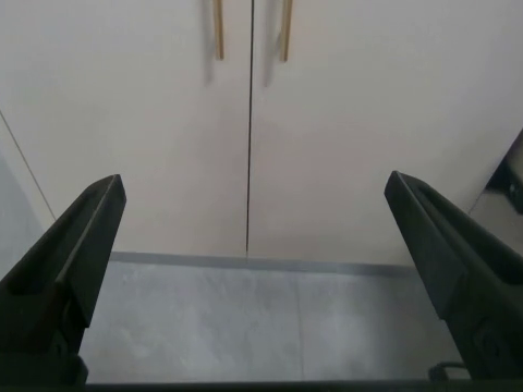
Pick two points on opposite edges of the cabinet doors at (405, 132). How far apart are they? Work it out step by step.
Physical span ≈ 41.5 cm
Opposite edges: (252, 132), (517, 132)
Span in pixels = 517 − 252 = 265 px
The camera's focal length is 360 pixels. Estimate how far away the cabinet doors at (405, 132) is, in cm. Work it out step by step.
Distance = focal length × physical span / span in pixels = 360 × 41.5 / 265 = 56.4 cm
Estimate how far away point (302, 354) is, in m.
0.77
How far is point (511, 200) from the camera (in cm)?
57.2
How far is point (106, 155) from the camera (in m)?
0.62
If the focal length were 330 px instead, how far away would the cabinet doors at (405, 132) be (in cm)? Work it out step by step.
Distance = focal length × physical span / span in pixels = 330 × 41.5 / 265 = 51.7 cm
